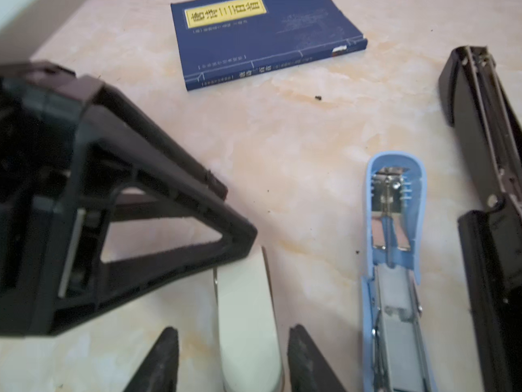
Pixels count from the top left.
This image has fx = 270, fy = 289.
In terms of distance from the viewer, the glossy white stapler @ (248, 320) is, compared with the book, closer.
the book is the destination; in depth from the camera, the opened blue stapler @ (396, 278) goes farther
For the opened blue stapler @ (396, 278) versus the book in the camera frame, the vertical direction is down.
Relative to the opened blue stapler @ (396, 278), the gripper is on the left.
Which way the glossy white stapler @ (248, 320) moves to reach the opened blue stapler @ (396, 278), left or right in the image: right.
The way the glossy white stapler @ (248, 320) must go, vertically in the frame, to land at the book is up.
